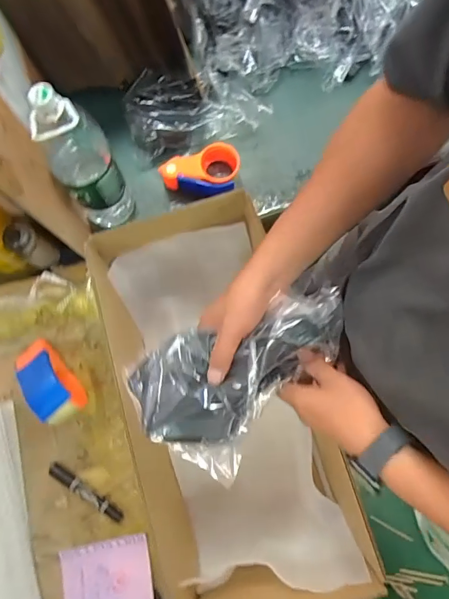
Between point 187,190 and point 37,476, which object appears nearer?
point 37,476

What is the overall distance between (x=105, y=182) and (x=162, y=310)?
0.852 feet

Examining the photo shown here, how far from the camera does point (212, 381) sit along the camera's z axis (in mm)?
471

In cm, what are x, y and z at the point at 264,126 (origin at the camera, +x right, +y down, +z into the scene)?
(8.5, -36.2, 85.1)

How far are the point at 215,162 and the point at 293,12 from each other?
1.139ft

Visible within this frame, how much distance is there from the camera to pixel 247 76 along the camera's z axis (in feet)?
2.67

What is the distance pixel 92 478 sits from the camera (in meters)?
0.65

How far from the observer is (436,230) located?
28.9 centimetres

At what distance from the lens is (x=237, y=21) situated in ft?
2.71

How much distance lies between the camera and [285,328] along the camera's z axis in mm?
455

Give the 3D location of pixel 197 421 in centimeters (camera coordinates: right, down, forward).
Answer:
(-3.2, 14.1, 47.0)

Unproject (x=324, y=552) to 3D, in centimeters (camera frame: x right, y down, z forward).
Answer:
(15.4, 38.7, 62.1)

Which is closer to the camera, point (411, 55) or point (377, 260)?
point (411, 55)

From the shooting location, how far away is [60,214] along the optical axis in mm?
644

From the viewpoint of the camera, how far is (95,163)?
2.486ft

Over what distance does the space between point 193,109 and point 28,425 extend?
0.68 metres

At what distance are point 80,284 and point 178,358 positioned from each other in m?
0.31

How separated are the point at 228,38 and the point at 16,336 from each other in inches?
27.17

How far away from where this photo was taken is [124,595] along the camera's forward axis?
2.001ft

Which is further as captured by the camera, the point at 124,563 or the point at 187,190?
the point at 187,190

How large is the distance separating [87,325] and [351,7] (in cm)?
83.9

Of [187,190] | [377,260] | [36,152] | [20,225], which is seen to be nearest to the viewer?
[377,260]

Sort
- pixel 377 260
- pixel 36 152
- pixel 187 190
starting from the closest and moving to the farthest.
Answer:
pixel 377 260, pixel 36 152, pixel 187 190
